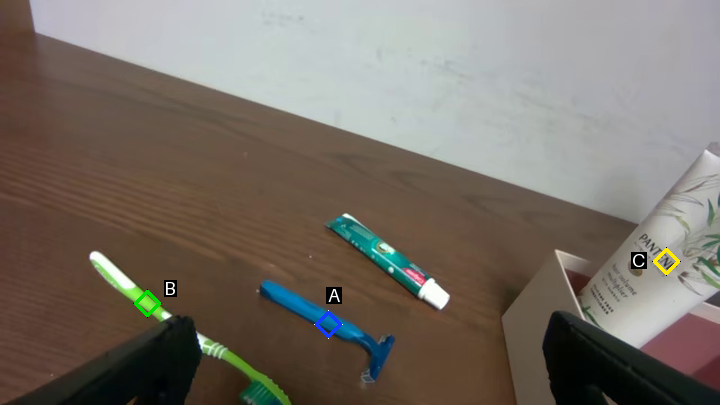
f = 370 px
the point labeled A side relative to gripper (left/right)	Left.
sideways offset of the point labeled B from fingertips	154 millimetres left.
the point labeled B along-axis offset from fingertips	131 millimetres.
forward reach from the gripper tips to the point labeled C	123 millimetres.
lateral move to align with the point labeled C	196 millimetres right.
